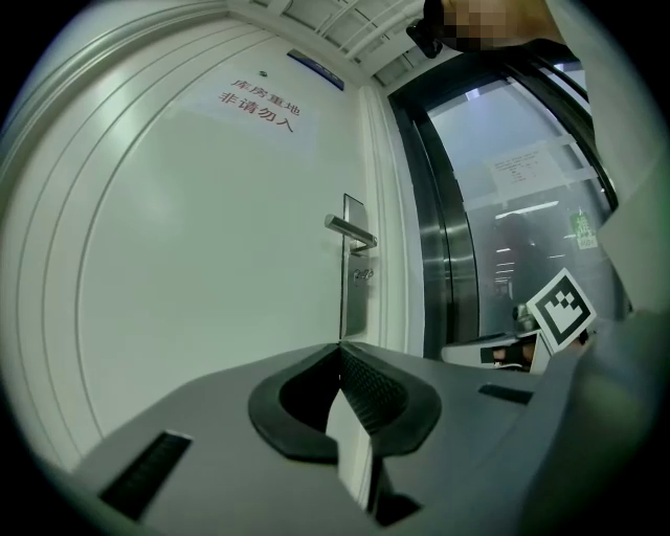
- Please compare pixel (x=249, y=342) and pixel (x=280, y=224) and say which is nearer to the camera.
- Pixel (x=249, y=342)
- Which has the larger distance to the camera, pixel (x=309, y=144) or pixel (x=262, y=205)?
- Pixel (x=309, y=144)
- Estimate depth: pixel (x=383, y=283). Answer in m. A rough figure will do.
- About 0.37 m
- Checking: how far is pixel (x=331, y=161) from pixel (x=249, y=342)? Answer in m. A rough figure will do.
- About 0.42 m
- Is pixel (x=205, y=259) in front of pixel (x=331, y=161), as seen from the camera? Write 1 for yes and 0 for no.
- 1
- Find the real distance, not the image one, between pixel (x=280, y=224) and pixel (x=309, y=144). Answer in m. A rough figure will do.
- About 0.23 m
